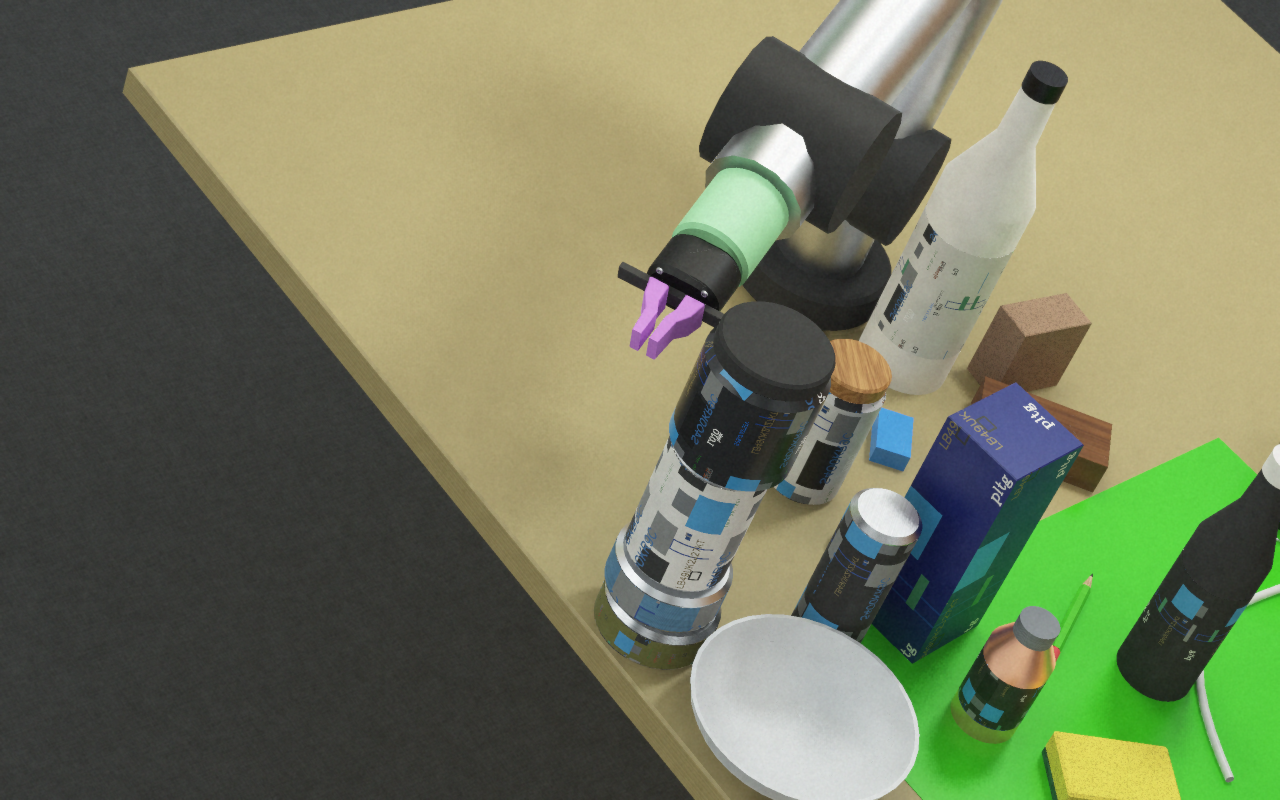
Need the closer of the box at column 1030, row 342 and the can at column 861, row 562 to the camera. Reply in plain English.
When the box at column 1030, row 342 and the can at column 861, row 562 are compared by distance to the camera, the closer is the can.

Camera distance of the point at column 169, row 56? Give it in meters. Reply in plain English.
The z-distance from the camera to the point at column 169, row 56 is 3.31 metres.

Report the depth value at the pencil at column 1072, row 615. Give it in meters. Reply in plain English.
The range from the camera to the pencil at column 1072, row 615 is 2.17 metres.

